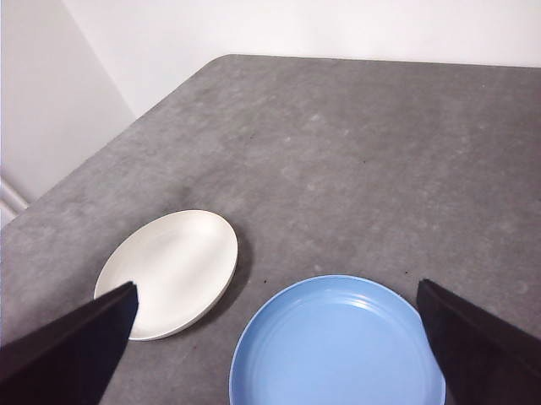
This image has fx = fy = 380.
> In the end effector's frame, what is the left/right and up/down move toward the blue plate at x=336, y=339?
6 centimeters right, 20 centimeters down
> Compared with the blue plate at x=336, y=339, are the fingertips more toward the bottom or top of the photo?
top
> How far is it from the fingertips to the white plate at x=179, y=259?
43 centimeters
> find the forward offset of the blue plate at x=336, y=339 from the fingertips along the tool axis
21 centimeters
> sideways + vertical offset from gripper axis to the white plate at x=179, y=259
14 centimeters left, 20 centimeters down
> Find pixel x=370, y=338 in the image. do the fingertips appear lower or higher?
higher
